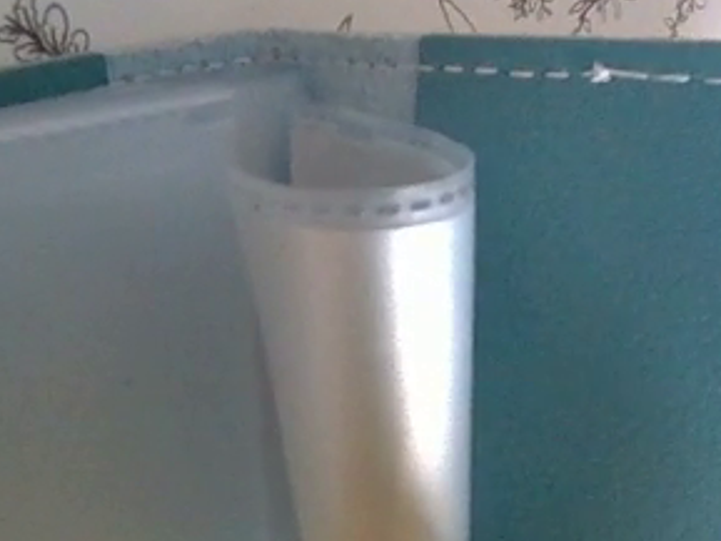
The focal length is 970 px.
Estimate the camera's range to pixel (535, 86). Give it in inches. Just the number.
3.3
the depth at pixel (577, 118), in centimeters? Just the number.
8.1
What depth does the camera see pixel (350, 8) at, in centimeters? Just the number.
11.8
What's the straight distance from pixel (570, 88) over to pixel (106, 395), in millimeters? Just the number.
55
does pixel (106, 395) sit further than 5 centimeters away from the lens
Yes.
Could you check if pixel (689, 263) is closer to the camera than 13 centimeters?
Yes.
